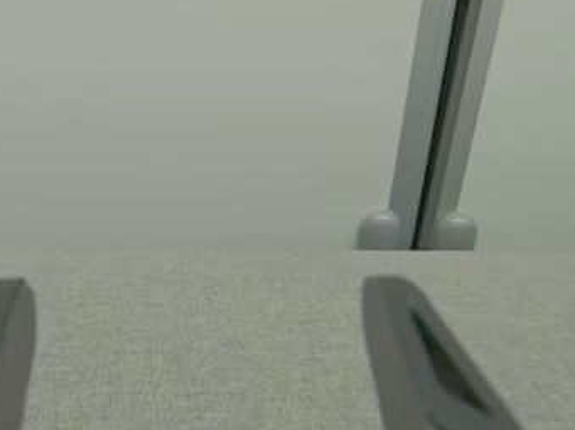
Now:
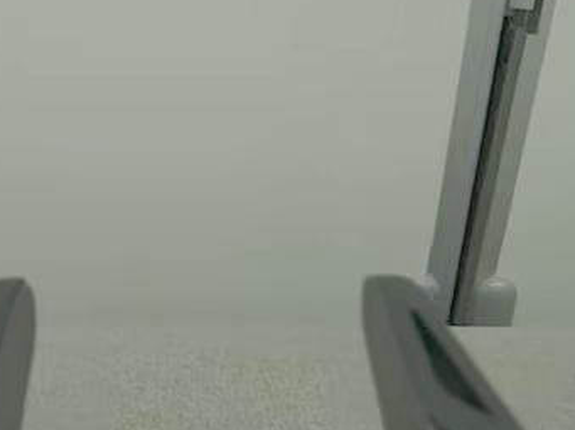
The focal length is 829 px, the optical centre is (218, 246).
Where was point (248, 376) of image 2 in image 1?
[191, 292]
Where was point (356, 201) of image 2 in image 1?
[318, 134]
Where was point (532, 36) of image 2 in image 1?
out of view
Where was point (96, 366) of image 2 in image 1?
[37, 283]
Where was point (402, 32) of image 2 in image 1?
out of view
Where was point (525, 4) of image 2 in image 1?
out of view
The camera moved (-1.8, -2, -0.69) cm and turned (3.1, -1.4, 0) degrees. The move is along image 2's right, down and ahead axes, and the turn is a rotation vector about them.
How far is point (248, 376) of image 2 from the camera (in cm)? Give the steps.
Match in image 1: (191, 292)
Lens distortion: small
Without the rotation = (191, 292) rotated by (-3.1, 1.4, 0) degrees = (211, 337)
Shift in y = 337 - 376 = -39 px
Pixels from centre = 337 - 246 = 91 px
Depth = (focal length · move down - pixels from centre · move ahead) / shift = (829 · (-2) - 91 · (-0.69)) / (-39) = (-1658 - (-62.79)) / (-39) = -1595.21 / (-39) = 40.9 cm
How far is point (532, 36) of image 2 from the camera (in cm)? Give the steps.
Match in image 1: out of view, so can't triangulate
Depth by eye ≈ 69.9 cm
